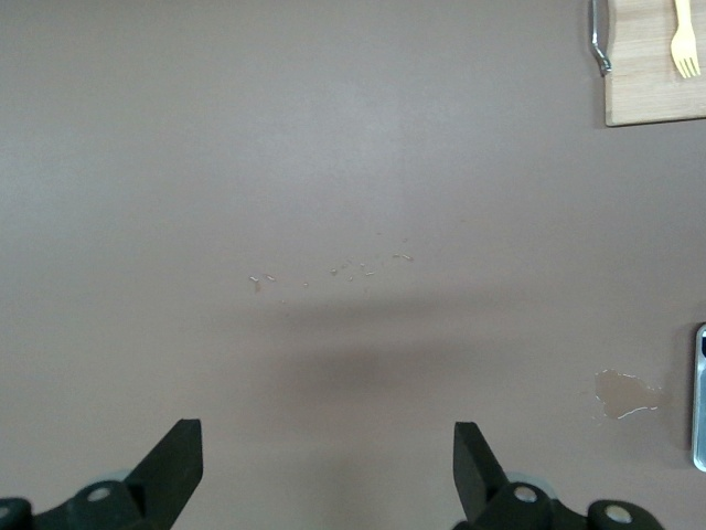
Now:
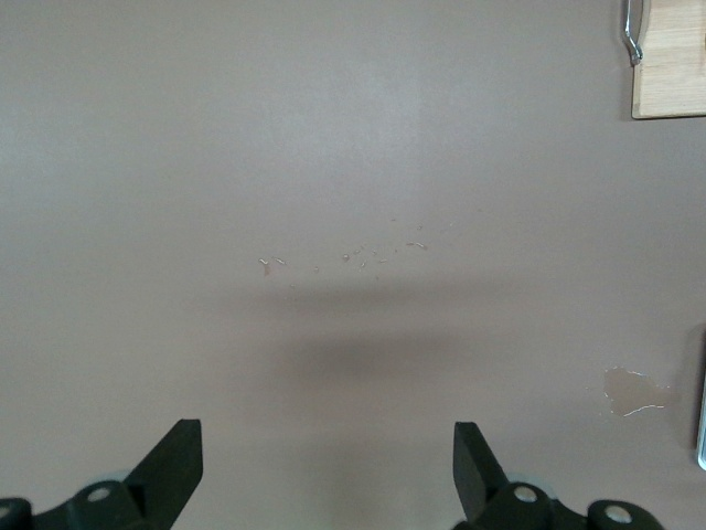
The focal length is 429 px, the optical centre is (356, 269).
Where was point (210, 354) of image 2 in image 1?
[205, 372]
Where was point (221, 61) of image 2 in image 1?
[206, 87]
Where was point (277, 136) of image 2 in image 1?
[263, 157]
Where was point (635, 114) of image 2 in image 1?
[609, 121]
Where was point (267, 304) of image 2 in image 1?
[259, 320]
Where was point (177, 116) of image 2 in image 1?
[166, 141]
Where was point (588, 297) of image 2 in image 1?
[574, 301]
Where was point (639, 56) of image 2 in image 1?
[608, 67]
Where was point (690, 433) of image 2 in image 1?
[684, 433]
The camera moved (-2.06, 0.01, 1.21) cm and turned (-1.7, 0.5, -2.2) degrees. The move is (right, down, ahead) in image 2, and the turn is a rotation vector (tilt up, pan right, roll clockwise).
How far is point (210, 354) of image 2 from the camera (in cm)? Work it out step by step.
Same point in image 1: (205, 372)
Lens distortion: small
With the camera's turn undone = (205, 372) rotated by (1.7, -0.5, 2.2) degrees = (198, 353)
Disparity in x = 198 - 210 = -12 px
Pixels from centre = 198 - 356 = -158 px
Depth = (focal length · move right - pixels from centre · move ahead) / disparity = (429 · (-2.06) - (-158) · 1.21) / (-12) = (-883.74 - (-191.18)) / (-12) = -692.56 / (-12) = 57.7 cm
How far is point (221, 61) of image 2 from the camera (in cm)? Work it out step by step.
Same point in image 1: (206, 87)
Lens distortion: small
With the camera's turn undone = (206, 87) rotated by (1.7, -0.5, 2.2) degrees = (207, 65)
Disparity in x = 207 - 221 = -14 px
Pixels from centre = 207 - 356 = -149 px
Depth = (focal length · move right - pixels from centre · move ahead) / disparity = (429 · (-2.06) - (-149) · 1.21) / (-14) = (-883.74 - (-180.29)) / (-14) = -703.45 / (-14) = 50.2 cm
